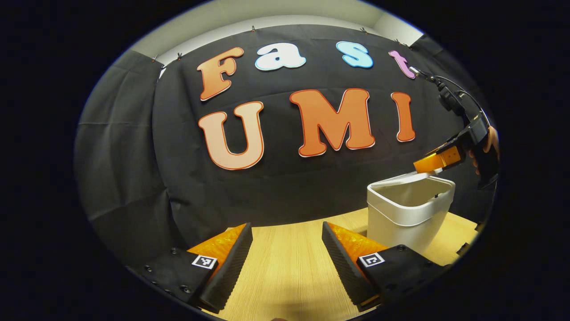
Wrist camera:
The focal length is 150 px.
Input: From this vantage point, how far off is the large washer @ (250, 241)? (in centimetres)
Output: no large washer in this image
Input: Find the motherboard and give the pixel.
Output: not in frame
Input: Out of the light wooden table @ (289, 272) and the surface at (184, 155), which one is the farther away?
Output: the surface at (184, 155)
Input: Please give distance of the surface at (259, 182) from the surface at (314, 269). (in centimetres)
Output: 44.0 centimeters
Input: depth from camera for the surface at (393, 93)
(in centimetres)
Output: 45.6 centimeters
